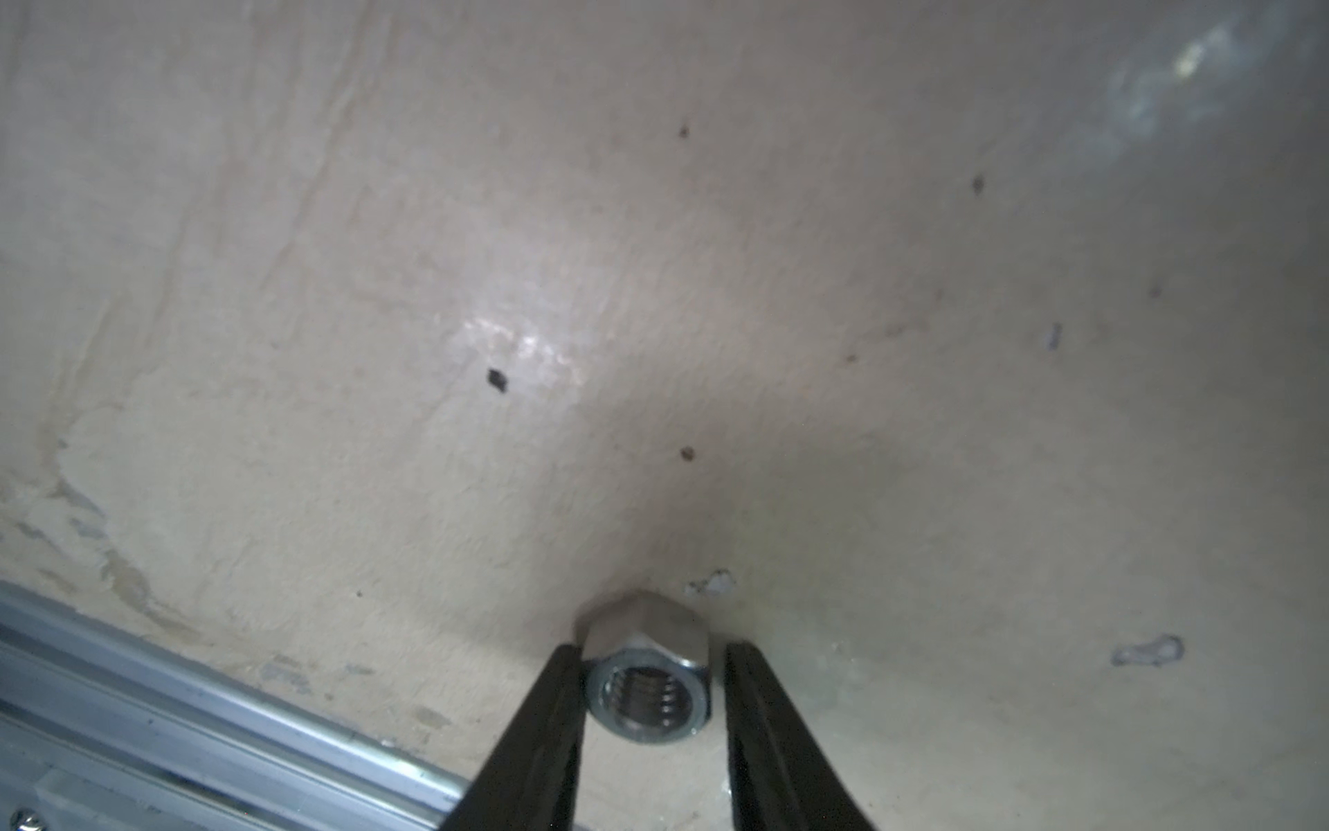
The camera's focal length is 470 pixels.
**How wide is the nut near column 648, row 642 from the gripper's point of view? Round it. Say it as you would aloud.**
two centimetres

